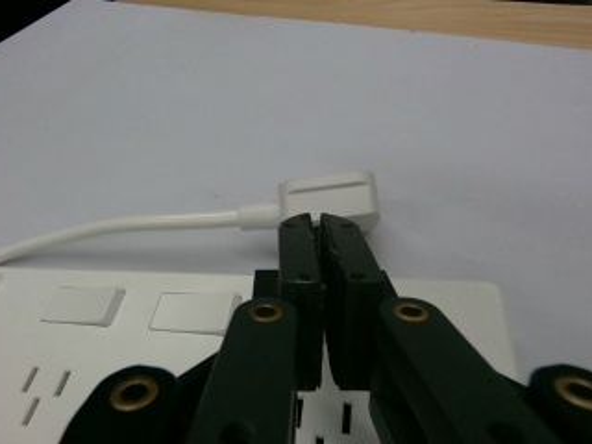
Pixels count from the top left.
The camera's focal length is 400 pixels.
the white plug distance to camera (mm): 142
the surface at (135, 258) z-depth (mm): 183
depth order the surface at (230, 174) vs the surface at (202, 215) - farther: surface at (230, 174)
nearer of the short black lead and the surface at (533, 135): Not in view
